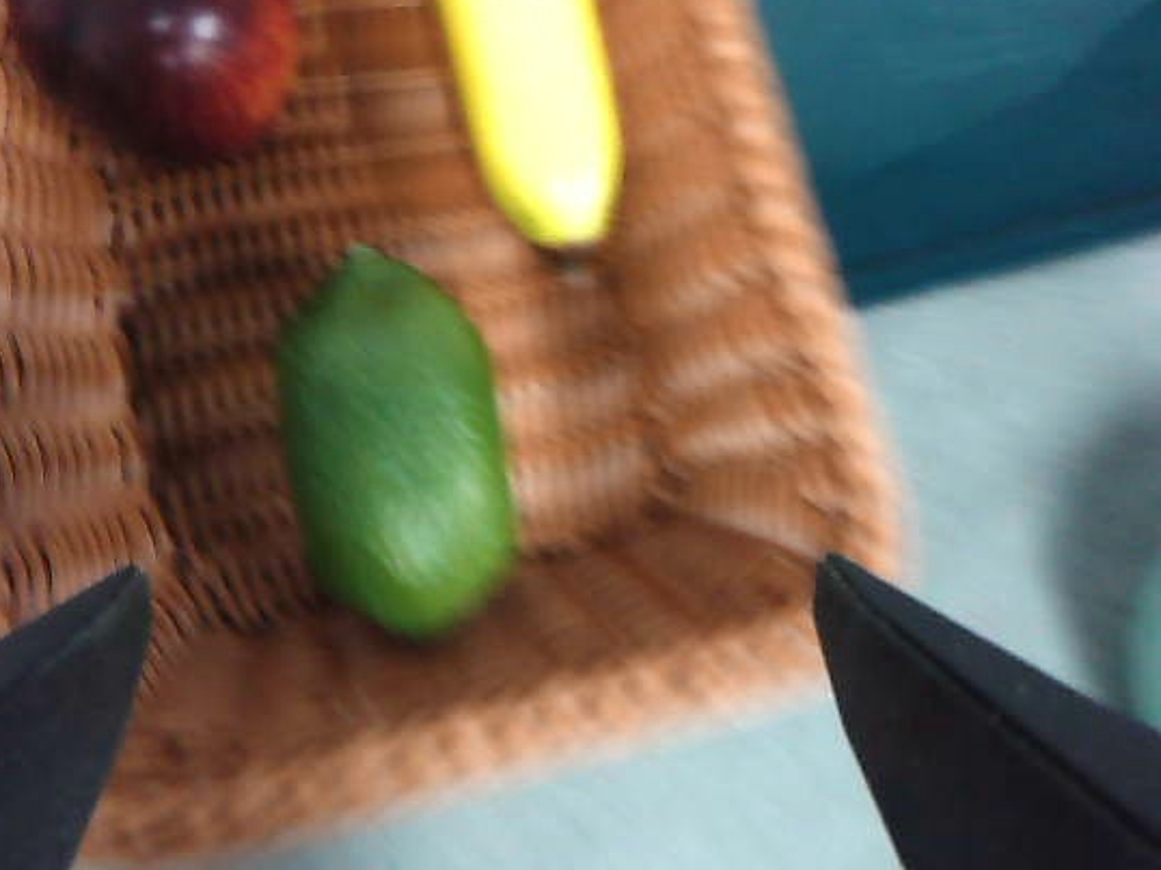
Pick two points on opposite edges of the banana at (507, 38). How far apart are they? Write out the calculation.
Physical span ≈ 4.2 cm
Edges: (449, 51), (601, 19)
Apparent span = √((601 - 449)² + (51 - 19)²) = 155 px
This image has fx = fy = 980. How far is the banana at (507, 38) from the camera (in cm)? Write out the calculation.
Depth = focal length × physical span / apparent span = 980 × 4.2 / 155 = 26.6 cm
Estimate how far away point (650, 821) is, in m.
0.256
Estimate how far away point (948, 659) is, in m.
0.093
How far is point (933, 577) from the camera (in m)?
0.280
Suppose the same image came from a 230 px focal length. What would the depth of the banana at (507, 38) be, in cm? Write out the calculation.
Depth = focal length × physical span / apparent span = 230 × 4.2 / 155 = 6.2 cm
